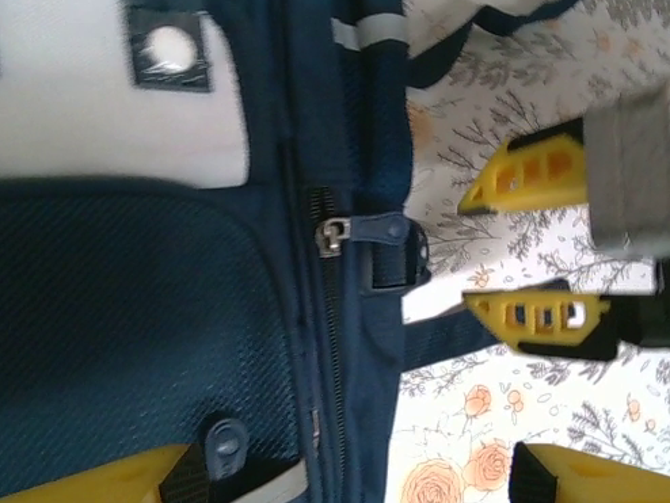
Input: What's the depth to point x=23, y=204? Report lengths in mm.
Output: Approximately 137 mm.
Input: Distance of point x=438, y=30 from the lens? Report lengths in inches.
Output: Approximately 12.4 in.
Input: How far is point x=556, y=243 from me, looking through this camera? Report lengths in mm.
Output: Approximately 331 mm.
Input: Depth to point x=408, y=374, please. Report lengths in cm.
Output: Approximately 28.2 cm.
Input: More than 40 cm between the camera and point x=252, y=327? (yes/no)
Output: No.
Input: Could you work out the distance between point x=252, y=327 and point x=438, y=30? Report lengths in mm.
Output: Approximately 232 mm.
